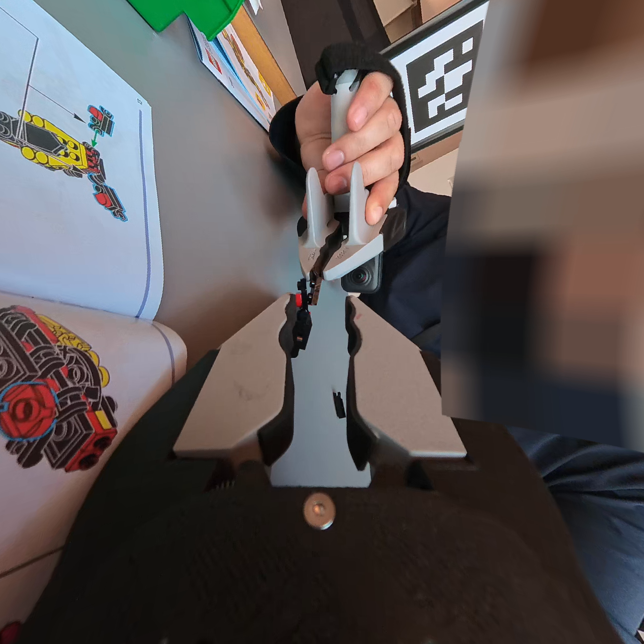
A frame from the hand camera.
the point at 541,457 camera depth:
31.0 centimetres.
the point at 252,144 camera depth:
26.5 centimetres.
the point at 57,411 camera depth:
6.0 centimetres.
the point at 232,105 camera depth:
25.3 centimetres.
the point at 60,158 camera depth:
9.8 centimetres.
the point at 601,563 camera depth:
24.8 centimetres.
